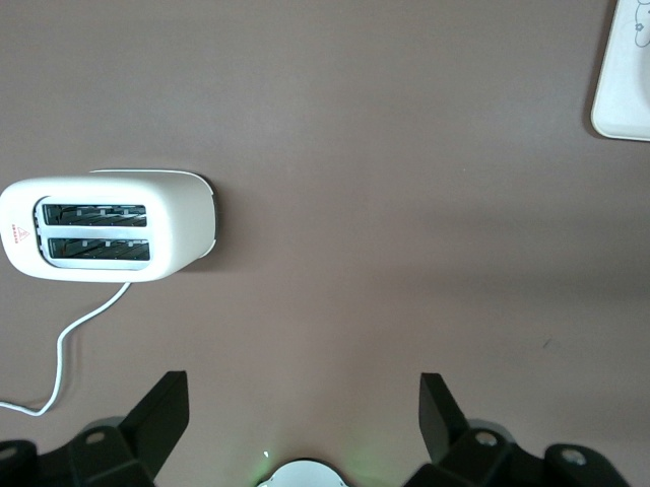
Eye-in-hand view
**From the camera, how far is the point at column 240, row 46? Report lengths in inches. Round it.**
22 in from the camera.

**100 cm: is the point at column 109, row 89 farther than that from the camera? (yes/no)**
No

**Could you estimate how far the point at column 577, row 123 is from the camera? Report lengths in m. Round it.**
That's 0.56 m.

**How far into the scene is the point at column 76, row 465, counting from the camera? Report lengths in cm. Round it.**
Its depth is about 10 cm.

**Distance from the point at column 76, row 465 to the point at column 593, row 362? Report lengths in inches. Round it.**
30 in

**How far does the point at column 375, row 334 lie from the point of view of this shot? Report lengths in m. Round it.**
It's about 0.65 m away.

